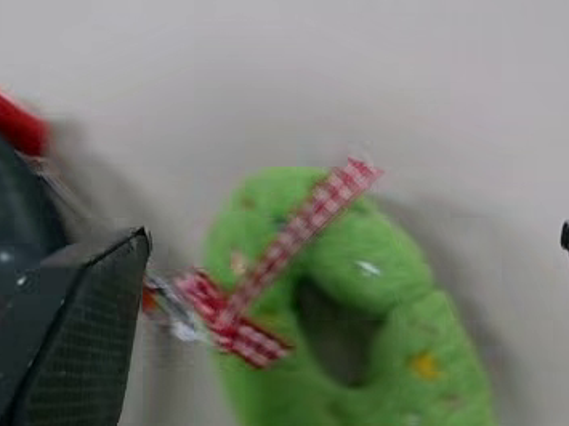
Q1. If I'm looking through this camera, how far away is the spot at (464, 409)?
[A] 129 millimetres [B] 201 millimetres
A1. A

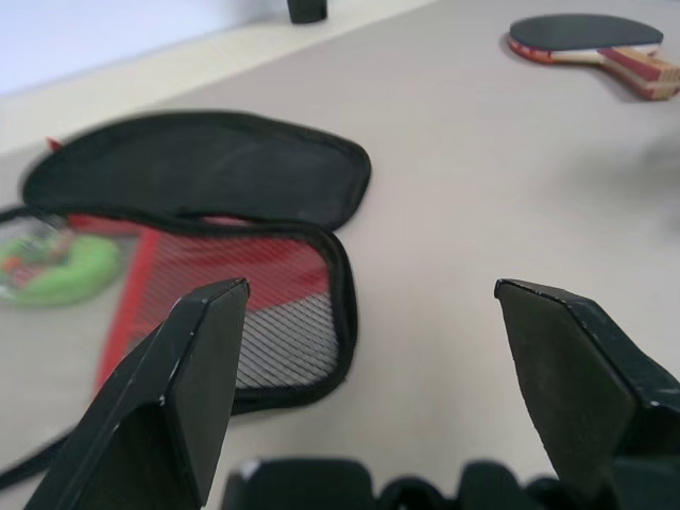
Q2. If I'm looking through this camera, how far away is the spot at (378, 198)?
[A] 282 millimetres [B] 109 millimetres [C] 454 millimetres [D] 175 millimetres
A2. A

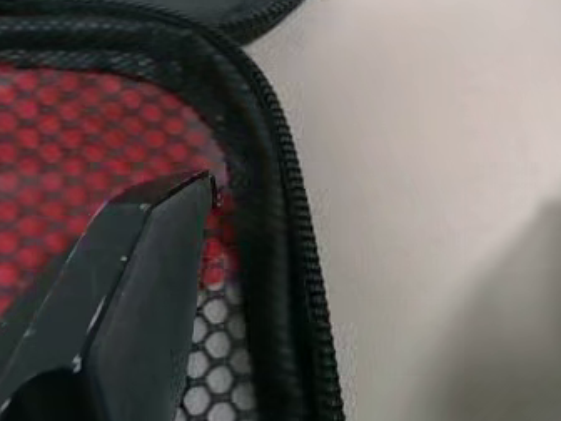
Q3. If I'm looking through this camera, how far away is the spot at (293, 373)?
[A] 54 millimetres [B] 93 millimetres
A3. B

